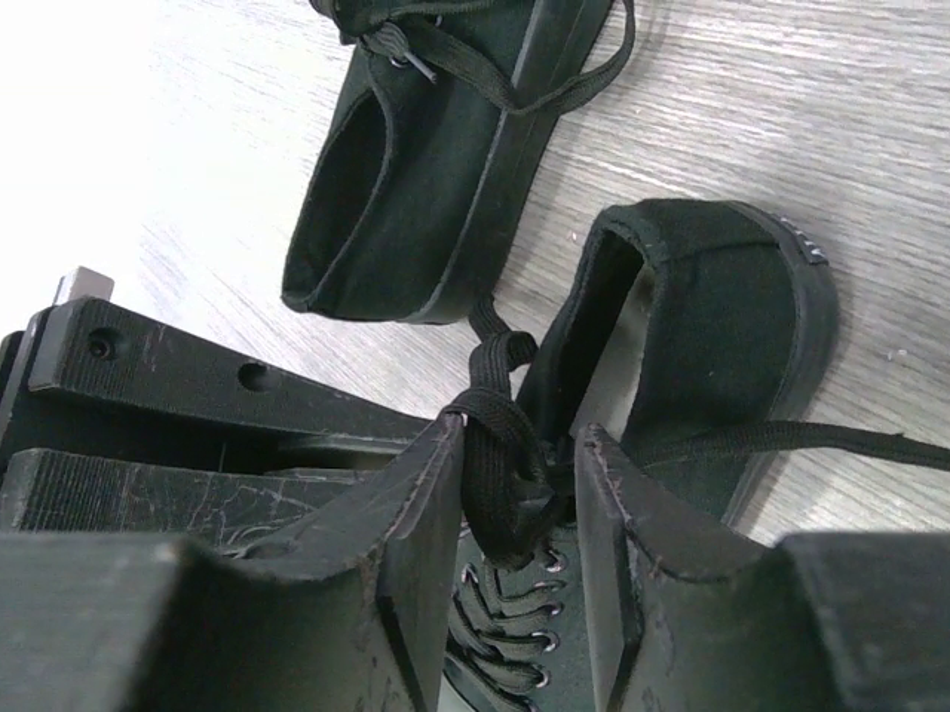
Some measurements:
I need the distance between the fingertips and the shoe at pixel (x=437, y=137). Roughly is fine.
About 0.13 meters.

